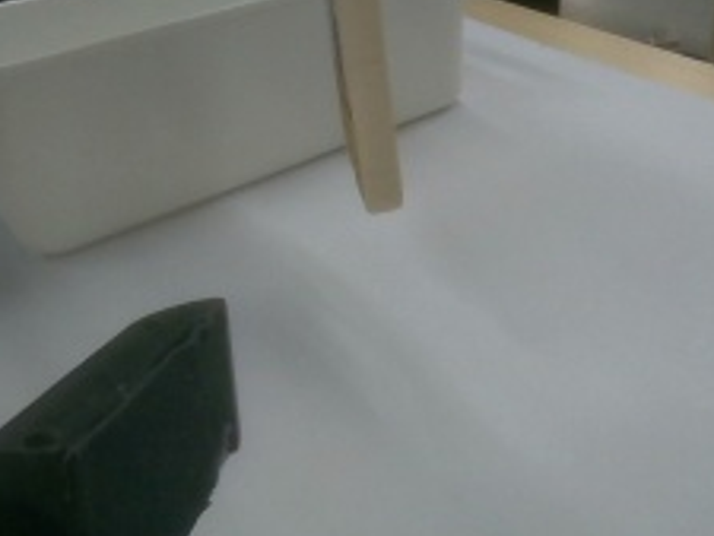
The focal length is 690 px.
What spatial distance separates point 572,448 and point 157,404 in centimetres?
18.1

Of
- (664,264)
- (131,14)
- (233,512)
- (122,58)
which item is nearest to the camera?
(233,512)

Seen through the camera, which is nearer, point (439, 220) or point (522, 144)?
point (439, 220)

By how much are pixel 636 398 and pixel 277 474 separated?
128mm

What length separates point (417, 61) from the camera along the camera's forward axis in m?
0.400

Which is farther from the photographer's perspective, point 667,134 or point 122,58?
point 667,134

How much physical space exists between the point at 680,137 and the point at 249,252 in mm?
248

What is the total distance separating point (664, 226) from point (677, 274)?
3.6 cm

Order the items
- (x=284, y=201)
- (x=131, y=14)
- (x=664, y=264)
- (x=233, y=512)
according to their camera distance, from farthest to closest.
(x=131, y=14), (x=284, y=201), (x=664, y=264), (x=233, y=512)

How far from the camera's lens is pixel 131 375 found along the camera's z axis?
77 mm

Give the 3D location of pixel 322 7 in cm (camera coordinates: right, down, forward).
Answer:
(-1.6, -13.1, 35.6)

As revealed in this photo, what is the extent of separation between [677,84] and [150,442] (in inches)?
19.73

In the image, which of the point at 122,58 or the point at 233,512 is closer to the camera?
the point at 233,512

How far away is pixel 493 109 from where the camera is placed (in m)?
0.431

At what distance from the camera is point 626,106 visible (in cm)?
41.4

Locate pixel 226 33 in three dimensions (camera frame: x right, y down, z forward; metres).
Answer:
(-0.059, -0.110, 0.340)

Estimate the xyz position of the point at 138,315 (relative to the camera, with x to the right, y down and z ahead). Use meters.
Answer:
(-0.093, 0.021, 0.315)

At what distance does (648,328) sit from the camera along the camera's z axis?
0.263 m

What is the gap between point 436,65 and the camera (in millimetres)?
408

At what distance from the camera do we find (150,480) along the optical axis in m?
0.075

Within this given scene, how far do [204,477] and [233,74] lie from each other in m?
0.292

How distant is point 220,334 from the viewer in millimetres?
92

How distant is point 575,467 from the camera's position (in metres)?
0.219
